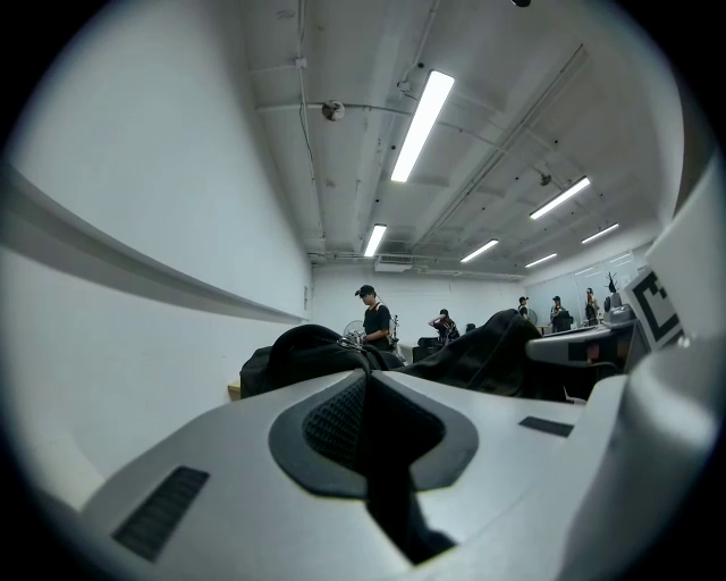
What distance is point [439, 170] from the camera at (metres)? 2.10 m
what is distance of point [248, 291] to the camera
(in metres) 1.36 m
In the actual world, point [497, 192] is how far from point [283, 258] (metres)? 3.91 m
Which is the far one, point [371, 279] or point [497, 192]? Point [371, 279]
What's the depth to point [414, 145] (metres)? 1.26 m
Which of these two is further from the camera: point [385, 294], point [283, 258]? Point [385, 294]
